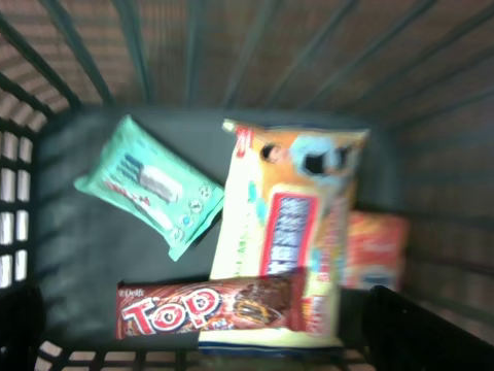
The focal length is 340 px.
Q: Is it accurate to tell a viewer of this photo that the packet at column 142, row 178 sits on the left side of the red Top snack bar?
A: yes
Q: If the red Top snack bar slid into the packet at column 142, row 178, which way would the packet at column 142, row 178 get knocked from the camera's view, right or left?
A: left
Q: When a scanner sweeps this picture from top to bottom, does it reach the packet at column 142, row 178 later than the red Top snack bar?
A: no
